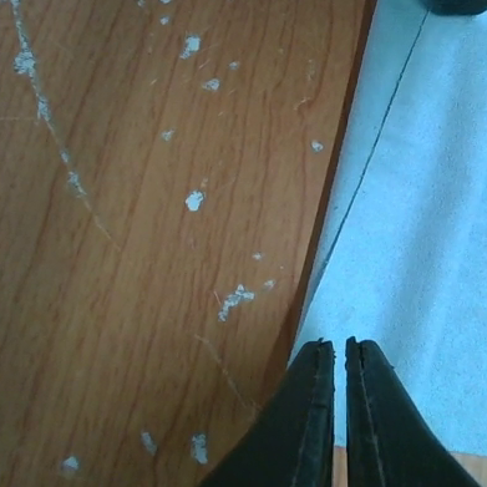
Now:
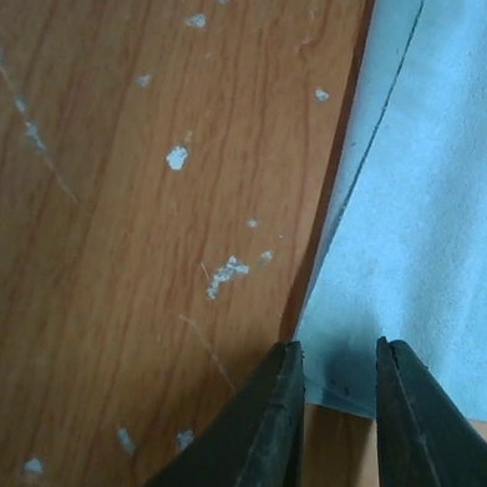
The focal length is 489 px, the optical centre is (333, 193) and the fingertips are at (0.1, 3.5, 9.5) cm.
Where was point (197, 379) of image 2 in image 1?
[209, 390]
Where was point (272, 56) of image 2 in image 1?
[275, 114]
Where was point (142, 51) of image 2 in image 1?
[166, 111]
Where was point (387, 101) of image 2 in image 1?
[365, 170]
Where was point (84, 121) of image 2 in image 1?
[117, 170]
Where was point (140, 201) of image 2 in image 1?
[163, 237]
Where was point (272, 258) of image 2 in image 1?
[274, 286]
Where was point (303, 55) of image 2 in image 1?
[301, 112]
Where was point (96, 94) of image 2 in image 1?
[127, 147]
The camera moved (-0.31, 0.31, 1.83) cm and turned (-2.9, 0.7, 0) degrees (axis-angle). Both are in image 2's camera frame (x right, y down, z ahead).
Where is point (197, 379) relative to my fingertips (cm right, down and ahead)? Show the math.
Same point in image 1: (209, 390)
Lens distortion: small, but the point shifts too little to triangulate reliably
Estimated depth ~ 9.5 cm
Right of the camera = (x - centre x) * depth / focal length = (197 - 333) * 9.5 / 489 = -2.6 cm
Down from the camera = (y - centre y) * depth / focal length = (379 - 193) * 9.5 / 489 = 3.6 cm
From the fingertips = (right, down, depth) - fingertips = (-2.6, 3.6, 9.5) - (0.1, 3.5, 9.5) = (-2.7, 0.1, 0.0) cm
Between the fingers? maybe
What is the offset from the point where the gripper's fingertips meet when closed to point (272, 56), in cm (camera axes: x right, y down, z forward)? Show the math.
Same point in image 1: (275, 114)
Lens distortion: small
With the camera's turn undone = (275, 114) rotated by (2.9, -0.7, 0) degrees = (268, 88)
Disparity in y = 88 - 56 = 32 px
Pixels from centre = 88 - 193 = -105 px
Depth = (focal length * move down - pixels from centre * move ahead) / disparity = (489 * 0.31 - (-105) * 1.83) / 32 = (151.59 - (-192.15)) / 32 = 343.74 / 32 = 10.7 cm
Right of the camera = (x - centre x) * depth / focal length = (272 - 333) * 10.7 / 489 = -1.3 cm
Down from the camera = (y - centre y) * depth / focal length = (56 - 193) * 10.7 / 489 = -3.0 cm
From the fingertips = (right, down, depth) - fingertips = (-1.3, -3.0, 10.7) - (0.1, 3.5, 9.5) = (-1.4, -6.5, 1.2) cm
Between the fingers? no
